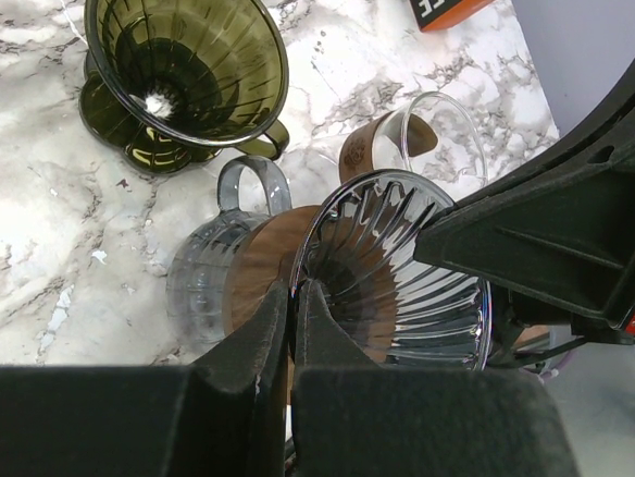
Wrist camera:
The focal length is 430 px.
Range to the surface at 65,278 (mm)? Answer: 242 mm or so.
Report the depth value at the surface at 492,151. (in mm) Answer: It's roughly 514 mm from the lens.
For the surface at 600,118 and the surface at 400,130, which is farther from the camera? Answer: The surface at 400,130 is the farther one.
Are the camera and the surface at 489,89 separated by more than 400 mm? Answer: Yep
Please report the distance between the lens and the surface at 324,57. (in mm) Answer: It's roughly 377 mm from the lens.
Can you tell if the surface at 550,31 is more than 300 mm away from the camera? Answer: Yep
